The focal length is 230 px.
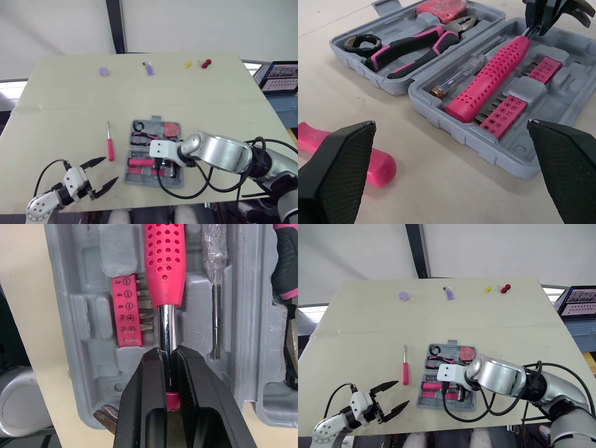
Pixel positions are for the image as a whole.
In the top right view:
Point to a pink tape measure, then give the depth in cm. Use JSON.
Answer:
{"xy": [441, 8], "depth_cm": 30.8}

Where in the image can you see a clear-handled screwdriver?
(462,71)

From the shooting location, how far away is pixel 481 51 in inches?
9.53

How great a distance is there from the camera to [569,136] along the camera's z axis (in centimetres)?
7.6

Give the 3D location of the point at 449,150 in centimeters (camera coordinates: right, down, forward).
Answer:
(0.2, 3.0, 17.9)

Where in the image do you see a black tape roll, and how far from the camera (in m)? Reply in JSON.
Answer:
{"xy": [362, 42], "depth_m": 0.266}

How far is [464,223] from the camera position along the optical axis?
0.460ft

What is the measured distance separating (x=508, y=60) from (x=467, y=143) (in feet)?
0.29

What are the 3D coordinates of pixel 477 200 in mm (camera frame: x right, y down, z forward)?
(20, 58, 150)

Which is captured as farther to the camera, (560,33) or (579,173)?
(560,33)

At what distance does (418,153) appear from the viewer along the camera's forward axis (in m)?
0.18

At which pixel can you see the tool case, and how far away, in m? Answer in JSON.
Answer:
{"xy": [482, 143], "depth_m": 0.158}

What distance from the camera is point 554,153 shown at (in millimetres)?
84

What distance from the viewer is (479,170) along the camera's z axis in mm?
166

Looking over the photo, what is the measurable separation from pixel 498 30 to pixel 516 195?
18.6 cm

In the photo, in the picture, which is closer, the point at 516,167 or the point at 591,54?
the point at 516,167

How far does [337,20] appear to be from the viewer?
13.21 inches

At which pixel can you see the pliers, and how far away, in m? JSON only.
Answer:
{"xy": [413, 47], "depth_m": 0.254}

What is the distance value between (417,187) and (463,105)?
0.07 metres

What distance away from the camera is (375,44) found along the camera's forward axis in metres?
0.27

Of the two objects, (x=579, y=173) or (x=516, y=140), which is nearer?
(x=579, y=173)

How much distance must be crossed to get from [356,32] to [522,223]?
26.1 centimetres
